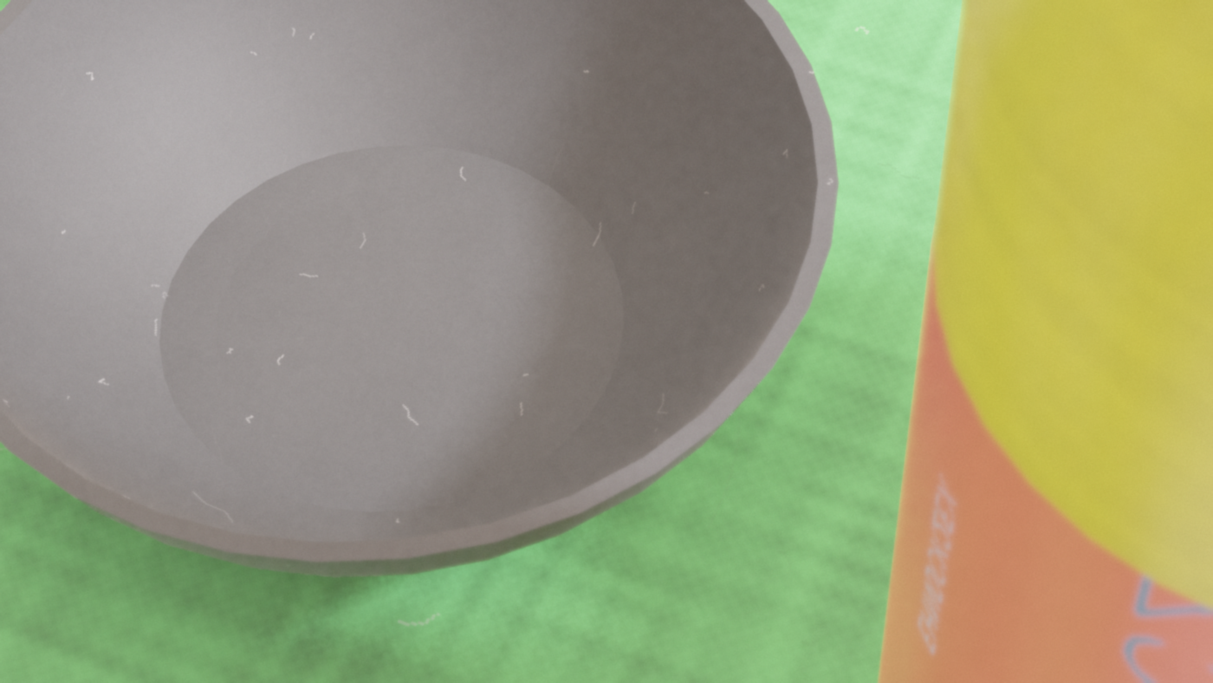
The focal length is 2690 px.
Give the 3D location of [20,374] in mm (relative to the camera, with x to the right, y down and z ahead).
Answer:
(-84, 5, 386)

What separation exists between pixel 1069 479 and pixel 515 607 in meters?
0.184

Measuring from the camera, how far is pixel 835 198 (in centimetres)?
38.2

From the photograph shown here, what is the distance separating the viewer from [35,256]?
40.5 centimetres

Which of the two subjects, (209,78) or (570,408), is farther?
(209,78)

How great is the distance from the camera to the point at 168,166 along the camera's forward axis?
42.6 cm

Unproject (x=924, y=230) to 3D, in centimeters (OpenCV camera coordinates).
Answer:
(5.1, -1.8, 43.0)

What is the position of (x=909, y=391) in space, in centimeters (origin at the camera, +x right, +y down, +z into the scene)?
(4.6, 0.8, 41.0)

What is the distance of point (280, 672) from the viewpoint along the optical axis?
1.254 feet

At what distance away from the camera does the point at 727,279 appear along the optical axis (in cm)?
40.2

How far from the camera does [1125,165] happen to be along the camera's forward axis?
18.7cm

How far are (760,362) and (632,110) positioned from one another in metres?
0.074

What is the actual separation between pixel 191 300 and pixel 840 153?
0.108 metres

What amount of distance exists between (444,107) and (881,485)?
97 millimetres

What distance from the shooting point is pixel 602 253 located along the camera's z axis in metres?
0.422

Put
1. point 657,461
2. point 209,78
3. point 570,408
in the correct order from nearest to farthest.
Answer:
point 657,461
point 570,408
point 209,78

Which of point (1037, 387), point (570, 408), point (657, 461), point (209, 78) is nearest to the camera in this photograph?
point (1037, 387)

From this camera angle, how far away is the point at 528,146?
17.05 inches

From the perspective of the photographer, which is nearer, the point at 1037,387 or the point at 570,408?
the point at 1037,387

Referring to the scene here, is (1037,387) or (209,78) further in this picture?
(209,78)

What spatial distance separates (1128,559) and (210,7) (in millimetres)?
250

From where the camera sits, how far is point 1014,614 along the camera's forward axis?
0.763 feet

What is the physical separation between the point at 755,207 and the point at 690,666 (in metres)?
0.070
